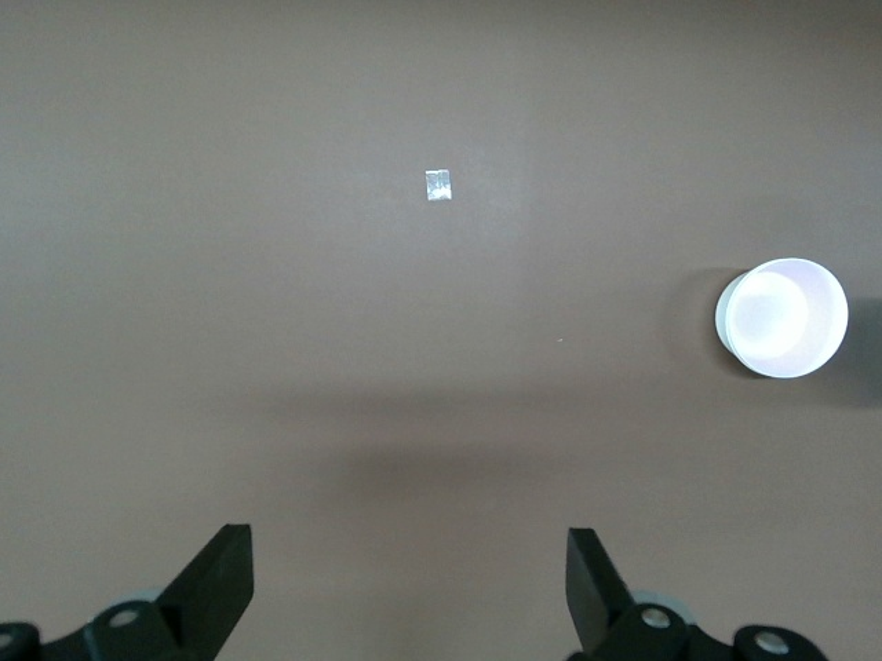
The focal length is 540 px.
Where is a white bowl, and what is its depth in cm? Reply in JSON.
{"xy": [782, 313], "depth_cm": 56.1}
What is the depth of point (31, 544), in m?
0.588
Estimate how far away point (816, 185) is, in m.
0.556
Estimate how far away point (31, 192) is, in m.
0.547
